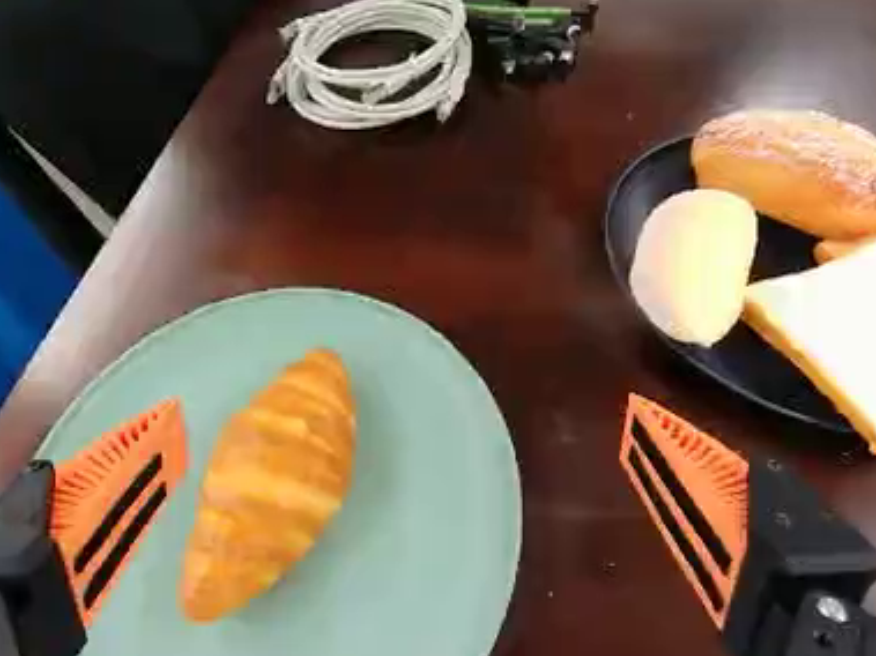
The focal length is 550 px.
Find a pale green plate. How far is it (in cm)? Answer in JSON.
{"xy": [438, 638], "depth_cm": 24.0}
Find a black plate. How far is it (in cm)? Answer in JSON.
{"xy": [627, 202], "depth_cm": 40.5}
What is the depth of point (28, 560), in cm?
10.9
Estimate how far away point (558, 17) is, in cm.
56.9
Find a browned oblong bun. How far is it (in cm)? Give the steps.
Position in the image: (805, 169)
Opposite edges: (784, 222), (831, 116)
Size in the image = √((831 - 784)² + (222 - 116)²) = 116 px
Actual size ≈ 7.3 cm
Depth = focal length × actual size / size in the image = 550 × 7.3 / 116 = 34.6 cm
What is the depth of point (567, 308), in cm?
36.1
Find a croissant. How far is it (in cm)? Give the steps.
Position in the image: (271, 486)
Opposite edges: (237, 613), (316, 350)
Size in the image = √((316 - 237)² + (613 - 350)²) = 275 px
Actual size ≈ 13.1 cm
Depth = focal length × actual size / size in the image = 550 × 13.1 / 275 = 26.2 cm
